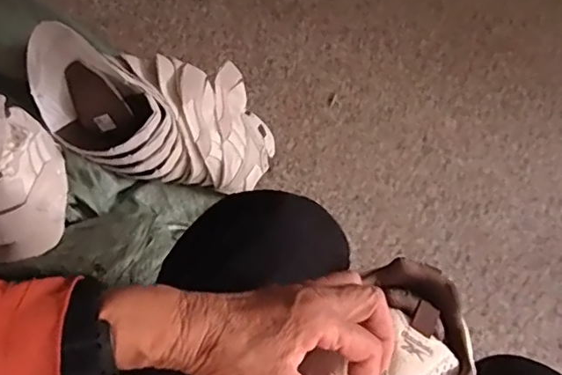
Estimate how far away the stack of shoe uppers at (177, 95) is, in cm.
80.6
